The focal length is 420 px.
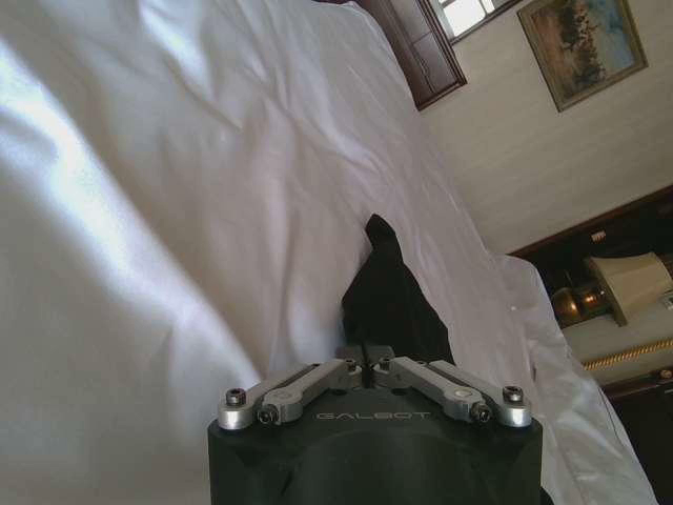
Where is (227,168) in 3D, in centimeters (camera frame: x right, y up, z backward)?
(-6.0, 4.8, -22.2)

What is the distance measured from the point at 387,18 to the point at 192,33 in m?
2.804

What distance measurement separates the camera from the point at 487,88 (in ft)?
10.323

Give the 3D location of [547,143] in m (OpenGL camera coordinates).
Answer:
(1.641, 0.914, -3.255)

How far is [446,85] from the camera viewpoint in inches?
108.93

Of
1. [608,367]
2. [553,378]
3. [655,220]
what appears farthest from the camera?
[655,220]

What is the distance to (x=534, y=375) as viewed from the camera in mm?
1135

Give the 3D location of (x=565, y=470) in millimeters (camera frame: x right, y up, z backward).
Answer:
(458, -429, -836)

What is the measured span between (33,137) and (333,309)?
17.6 centimetres

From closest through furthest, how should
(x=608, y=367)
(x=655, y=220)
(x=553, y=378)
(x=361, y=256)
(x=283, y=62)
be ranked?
(x=361, y=256) → (x=283, y=62) → (x=553, y=378) → (x=608, y=367) → (x=655, y=220)

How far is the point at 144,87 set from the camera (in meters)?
0.198

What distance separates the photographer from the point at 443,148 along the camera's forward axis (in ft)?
11.115

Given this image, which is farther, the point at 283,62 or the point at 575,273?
the point at 575,273

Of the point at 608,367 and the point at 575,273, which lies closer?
the point at 608,367

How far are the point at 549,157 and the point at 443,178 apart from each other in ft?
8.821

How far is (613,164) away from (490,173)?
0.924 metres

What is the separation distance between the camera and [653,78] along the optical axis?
2.941m

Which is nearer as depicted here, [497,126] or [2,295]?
[2,295]

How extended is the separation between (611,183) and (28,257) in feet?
13.006

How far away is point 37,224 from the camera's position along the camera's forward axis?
0.128m

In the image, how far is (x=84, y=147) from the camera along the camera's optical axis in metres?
0.152

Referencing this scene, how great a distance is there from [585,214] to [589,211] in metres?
0.034

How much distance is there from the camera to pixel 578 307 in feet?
7.965
